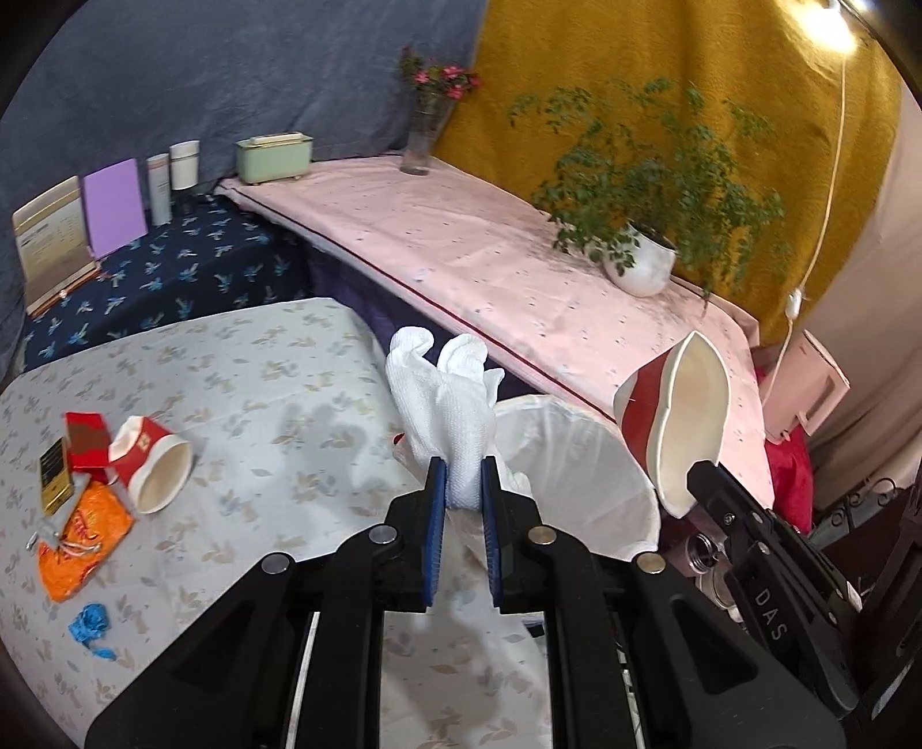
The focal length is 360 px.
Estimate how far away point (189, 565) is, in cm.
20.0
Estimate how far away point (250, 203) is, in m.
0.653
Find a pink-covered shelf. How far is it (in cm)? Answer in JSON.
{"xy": [490, 253], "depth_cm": 65.1}
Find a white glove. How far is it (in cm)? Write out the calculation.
Location: (443, 407)
Edge pixels: (401, 415), (495, 424)
Apparent size = sqrt((495 - 401)^2 + (424 - 415)^2) = 94 px
Actual size: about 3.9 cm
Depth = focal length * actual size / apparent size = 360 * 3.9 / 94 = 14.9 cm
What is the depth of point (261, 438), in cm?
31.1
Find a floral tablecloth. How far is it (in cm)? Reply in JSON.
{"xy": [277, 415], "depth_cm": 33.4}
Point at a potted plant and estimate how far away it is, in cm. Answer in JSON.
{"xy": [640, 262], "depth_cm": 64.4}
